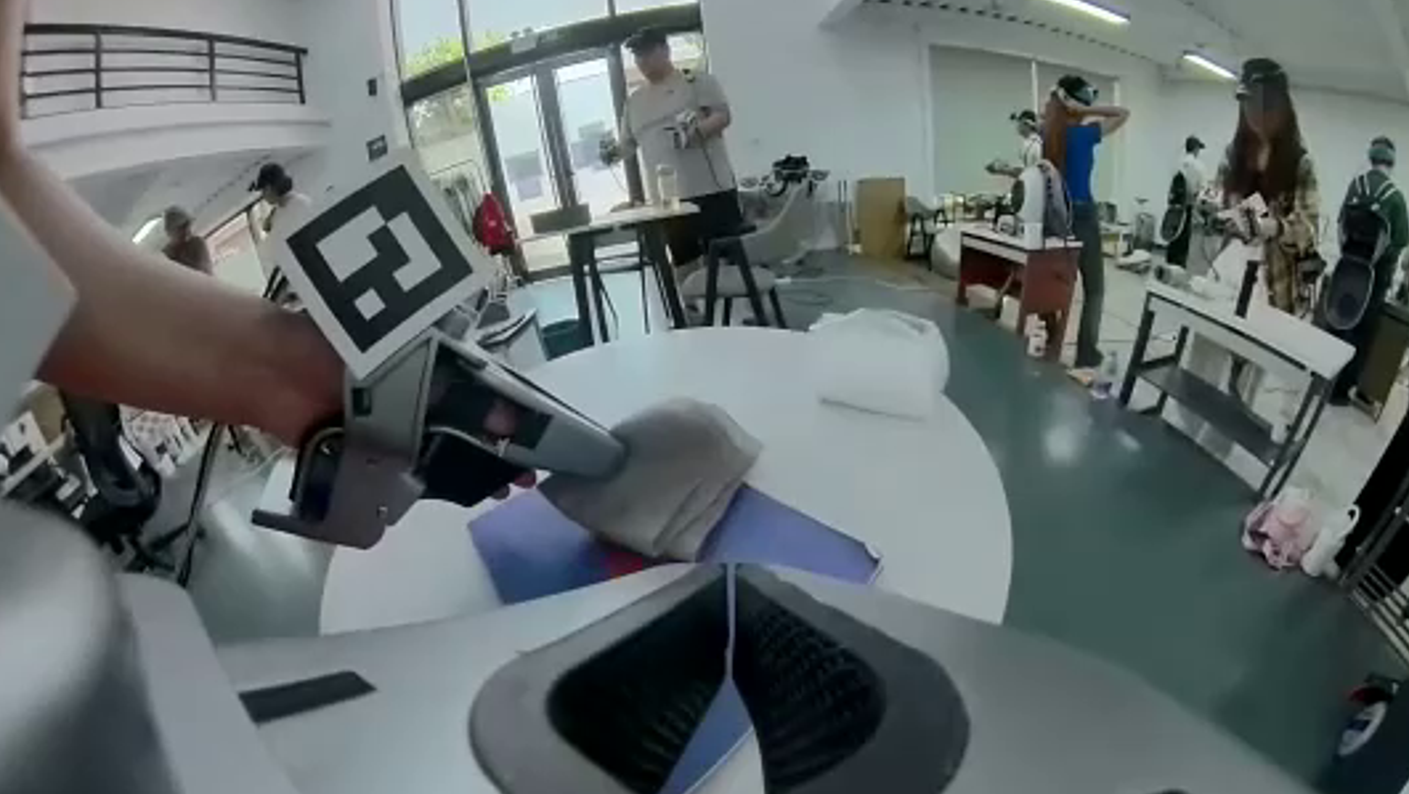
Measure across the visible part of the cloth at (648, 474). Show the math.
Actual size ~ 9.5 cm
Endpoints: (606, 540), (695, 401)
Size in pixels = sqrt((695 - 606)**2 + (540 - 401)**2) = 165 px
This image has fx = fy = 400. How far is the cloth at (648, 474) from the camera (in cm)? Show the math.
Distance from the camera = focal length * actual size / size in pixels = 400 * 9.5 / 165 = 23.0 cm
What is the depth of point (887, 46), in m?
3.16
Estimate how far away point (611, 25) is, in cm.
311.3
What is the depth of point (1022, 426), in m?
1.23
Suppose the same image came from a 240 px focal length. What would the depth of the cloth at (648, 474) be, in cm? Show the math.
Distance from the camera = focal length * actual size / size in pixels = 240 * 9.5 / 165 = 13.8 cm
